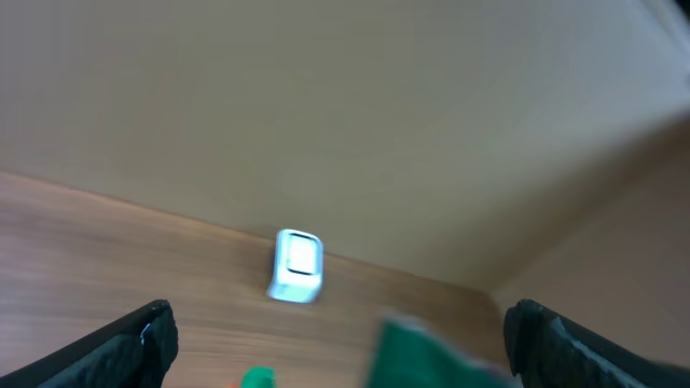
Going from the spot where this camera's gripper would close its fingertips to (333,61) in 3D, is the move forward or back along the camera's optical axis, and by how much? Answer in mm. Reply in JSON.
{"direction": "forward", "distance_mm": 452}

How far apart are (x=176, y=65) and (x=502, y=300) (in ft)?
3.47

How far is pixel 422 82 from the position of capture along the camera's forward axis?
0.59 metres

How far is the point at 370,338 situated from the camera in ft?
2.39

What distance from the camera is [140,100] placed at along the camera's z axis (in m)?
0.55

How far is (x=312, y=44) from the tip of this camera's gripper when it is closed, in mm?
504

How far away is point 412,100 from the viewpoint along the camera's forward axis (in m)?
0.61

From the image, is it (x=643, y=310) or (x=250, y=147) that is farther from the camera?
(x=643, y=310)

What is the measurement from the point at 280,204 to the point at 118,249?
0.30m

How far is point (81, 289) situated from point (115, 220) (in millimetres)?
149

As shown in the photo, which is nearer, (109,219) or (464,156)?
(109,219)

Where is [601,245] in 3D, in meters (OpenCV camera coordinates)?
(0.647, 0.128, 0.878)

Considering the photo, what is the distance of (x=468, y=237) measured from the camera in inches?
35.32

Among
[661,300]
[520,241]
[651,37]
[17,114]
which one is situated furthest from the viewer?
[520,241]

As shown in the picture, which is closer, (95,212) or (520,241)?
(95,212)

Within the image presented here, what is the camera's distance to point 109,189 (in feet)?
2.10

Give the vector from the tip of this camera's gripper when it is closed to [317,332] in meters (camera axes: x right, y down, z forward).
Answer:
(-0.054, 0.232, 0.579)

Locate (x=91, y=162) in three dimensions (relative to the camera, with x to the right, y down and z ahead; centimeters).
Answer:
(-44.1, -5.7, 60.0)

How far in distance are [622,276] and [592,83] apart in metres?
0.48

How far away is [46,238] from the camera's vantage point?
1.779ft

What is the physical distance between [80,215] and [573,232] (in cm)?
112.7

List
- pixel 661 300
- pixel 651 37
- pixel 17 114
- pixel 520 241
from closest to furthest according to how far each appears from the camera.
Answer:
pixel 17 114 → pixel 651 37 → pixel 661 300 → pixel 520 241

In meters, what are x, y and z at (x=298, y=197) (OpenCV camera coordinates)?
(-0.099, 0.006, 0.724)

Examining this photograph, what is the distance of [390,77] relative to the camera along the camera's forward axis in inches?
22.73

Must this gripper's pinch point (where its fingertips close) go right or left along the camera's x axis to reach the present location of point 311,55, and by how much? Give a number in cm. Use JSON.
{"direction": "left", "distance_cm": 5.3}

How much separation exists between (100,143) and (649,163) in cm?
114.6

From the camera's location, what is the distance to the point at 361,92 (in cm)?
58.8
